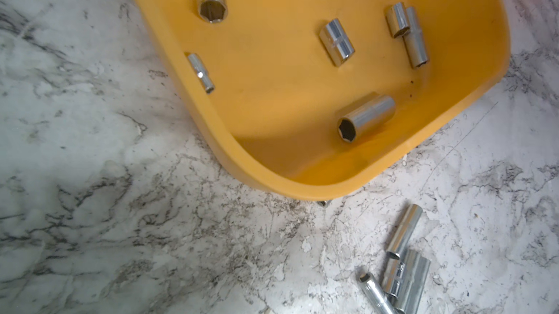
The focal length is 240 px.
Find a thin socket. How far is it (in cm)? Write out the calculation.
Location: (412, 214)
Edge pixels: (392, 257), (416, 204)
Size in pixels = sqrt((416 - 392)^2 + (257 - 204)^2) = 58 px
True size ≈ 4.6 cm
Distance from the camera = focal length * true size / size in pixels = 240 * 4.6 / 58 = 19.0 cm
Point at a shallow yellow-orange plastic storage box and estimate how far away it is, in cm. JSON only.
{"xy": [267, 118], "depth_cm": 15.7}
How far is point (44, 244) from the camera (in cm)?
10.9
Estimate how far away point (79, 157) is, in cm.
11.7
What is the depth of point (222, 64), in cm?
14.7
